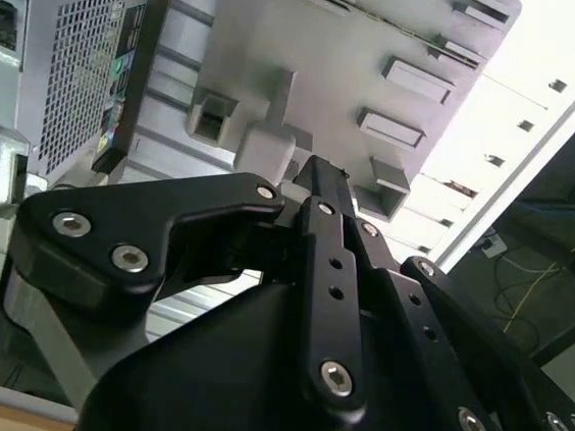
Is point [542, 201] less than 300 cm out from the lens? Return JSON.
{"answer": true}
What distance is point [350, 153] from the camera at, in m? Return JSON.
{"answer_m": 0.369}
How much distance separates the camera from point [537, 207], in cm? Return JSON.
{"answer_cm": 122.2}
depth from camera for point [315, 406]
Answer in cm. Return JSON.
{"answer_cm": 6.2}
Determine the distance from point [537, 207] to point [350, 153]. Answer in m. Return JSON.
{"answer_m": 1.113}
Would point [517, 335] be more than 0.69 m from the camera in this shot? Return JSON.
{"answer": true}
